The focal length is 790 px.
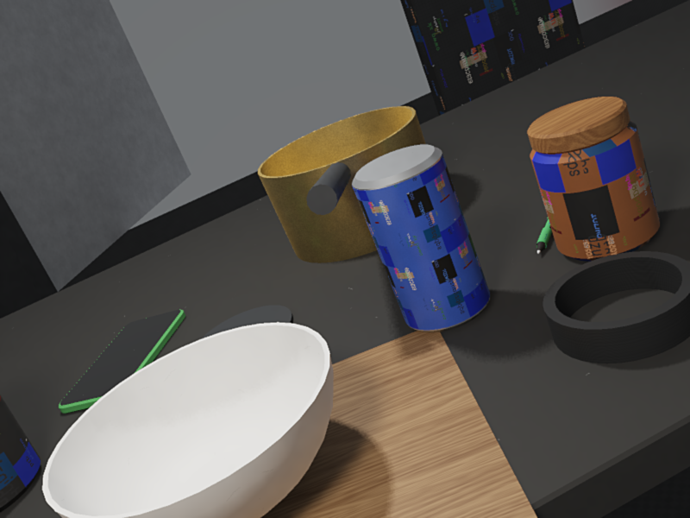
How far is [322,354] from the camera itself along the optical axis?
0.481 metres

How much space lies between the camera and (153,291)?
892mm

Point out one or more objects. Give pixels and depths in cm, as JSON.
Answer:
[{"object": "can", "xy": [423, 238], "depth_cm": 53.3}, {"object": "pot", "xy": [323, 148], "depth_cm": 88.0}]

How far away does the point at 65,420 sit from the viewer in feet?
2.192

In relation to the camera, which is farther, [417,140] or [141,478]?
[417,140]

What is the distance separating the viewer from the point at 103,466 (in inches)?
19.66

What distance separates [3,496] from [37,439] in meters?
0.096

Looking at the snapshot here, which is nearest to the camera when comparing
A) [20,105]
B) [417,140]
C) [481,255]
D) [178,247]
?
[481,255]

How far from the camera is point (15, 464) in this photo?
0.572 metres

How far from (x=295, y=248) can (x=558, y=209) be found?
0.313 m

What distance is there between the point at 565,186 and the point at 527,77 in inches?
24.86

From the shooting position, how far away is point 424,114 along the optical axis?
4.773 m

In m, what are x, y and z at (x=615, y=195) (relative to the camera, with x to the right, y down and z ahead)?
(0.187, -0.044, 0.546)

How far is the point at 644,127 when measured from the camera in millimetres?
785

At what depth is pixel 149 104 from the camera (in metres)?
5.443

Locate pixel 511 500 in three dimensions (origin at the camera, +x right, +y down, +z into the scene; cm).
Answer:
(8.2, 11.9, 39.0)

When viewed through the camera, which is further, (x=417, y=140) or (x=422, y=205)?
(x=417, y=140)

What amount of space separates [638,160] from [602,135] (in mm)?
37
